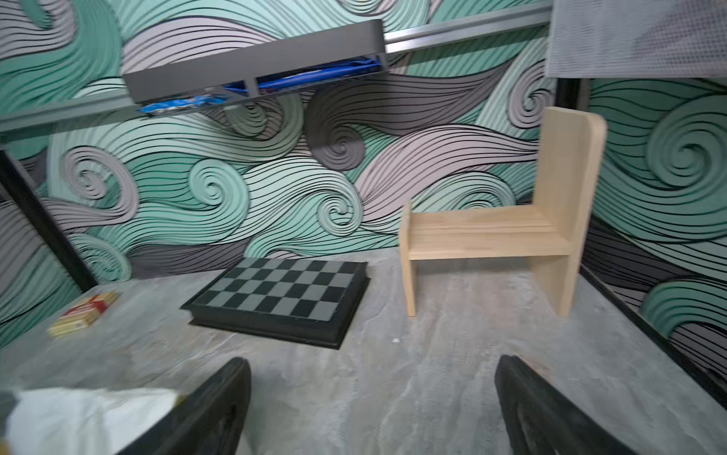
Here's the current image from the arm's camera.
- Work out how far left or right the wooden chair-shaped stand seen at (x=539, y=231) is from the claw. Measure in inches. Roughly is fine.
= 9 right
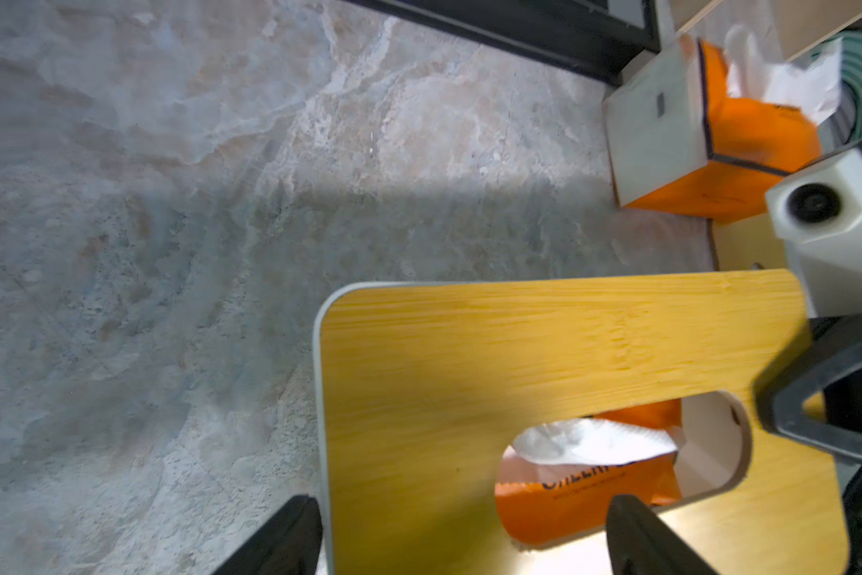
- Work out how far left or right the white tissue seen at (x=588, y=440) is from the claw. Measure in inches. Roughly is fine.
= 2 right
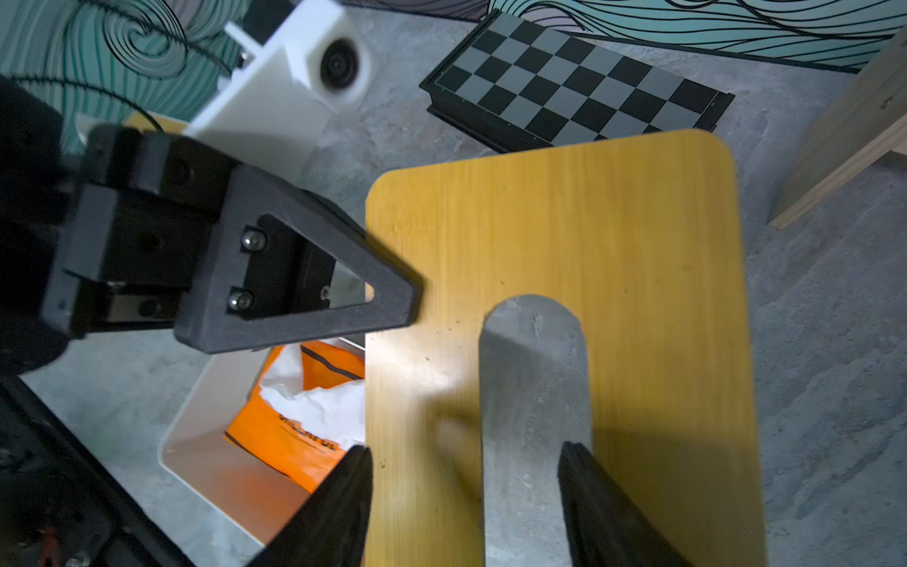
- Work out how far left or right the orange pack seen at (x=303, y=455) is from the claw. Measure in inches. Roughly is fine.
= 4 left
